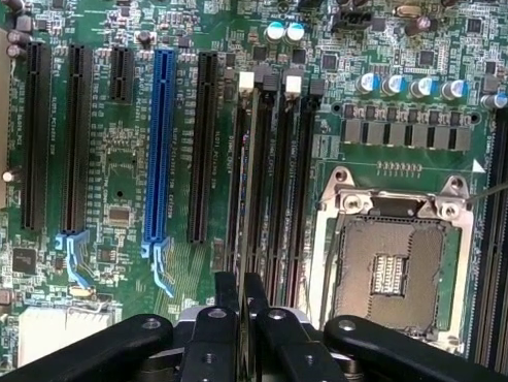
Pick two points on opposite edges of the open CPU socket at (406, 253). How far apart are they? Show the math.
True size ≈ 7.7 cm
Endpoints: (315, 237), (468, 265)
Apparent size = √((468 - 315)² + (265 - 237)²) = 156 px
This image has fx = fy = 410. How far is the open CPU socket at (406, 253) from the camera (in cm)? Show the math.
Depth = focal length × true size / apparent size = 410 × 7.7 / 156 = 20.2 cm
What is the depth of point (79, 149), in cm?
19.4
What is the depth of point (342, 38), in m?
0.194
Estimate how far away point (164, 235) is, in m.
0.198
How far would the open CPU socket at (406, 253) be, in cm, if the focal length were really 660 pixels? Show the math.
Depth = focal length × true size / apparent size = 660 × 7.7 / 156 = 32.6 cm
